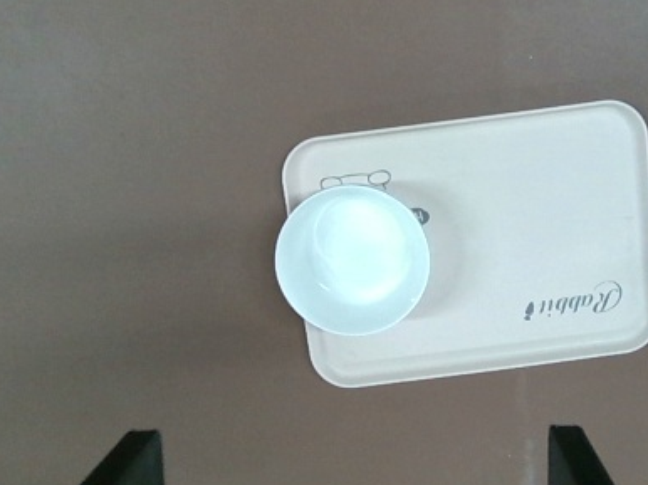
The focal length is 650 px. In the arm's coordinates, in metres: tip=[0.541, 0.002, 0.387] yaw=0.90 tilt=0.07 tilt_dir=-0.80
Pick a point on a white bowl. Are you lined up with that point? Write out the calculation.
White bowl: at (351, 249)
Where the gripper would land: (390, 202)
Gap right in the image ≈ -0.034 m
Gap up in the image ≈ -0.044 m
Image right, in the arm's axes = (cos(yaw), sin(yaw)) = (cos(0.90), sin(0.90)) = (0.622, 0.783)
Image up, in the arm's axes = (-sin(yaw), cos(yaw)) = (-0.783, 0.622)
Move = gap right · image right + gap up · image up = -0.034 · (0.622, 0.783) + (-0.044) · (-0.783, 0.622) = (0.013, -0.054) m
New position = tip + move = (0.541, 0.002) + (0.013, -0.054) = (0.554, -0.052) m
Length of the move = √(0.013² + (-0.054)²) = 0.056 m
Lined up (within 0.02 m)? 0.056 ≥ 0.02, so no
